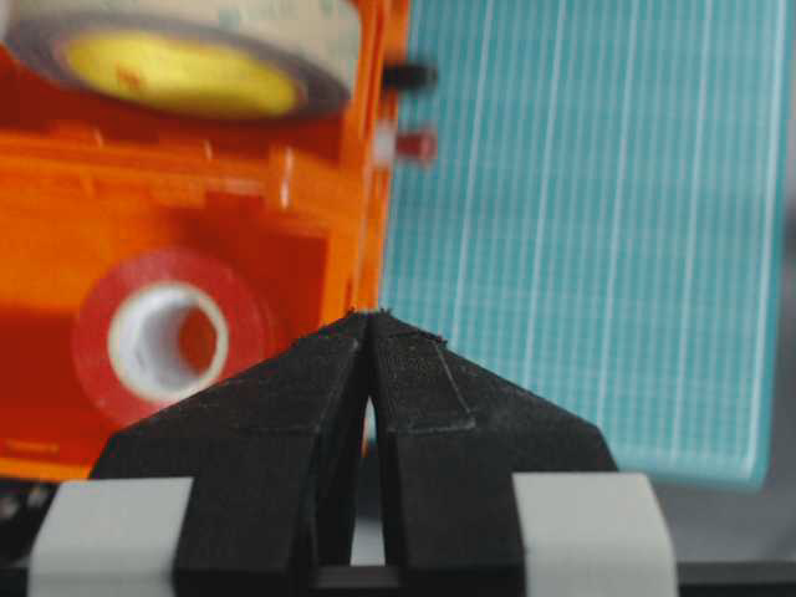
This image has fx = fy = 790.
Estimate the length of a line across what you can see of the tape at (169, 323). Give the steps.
Actual span ≈ 6.0 cm
Edge pixels: (75, 369), (246, 284)
Apparent span = sqrt((246 - 75)^2 + (369 - 284)^2) = 191 px
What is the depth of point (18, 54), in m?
0.265
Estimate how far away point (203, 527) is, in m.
0.083
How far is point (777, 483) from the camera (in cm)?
8.9
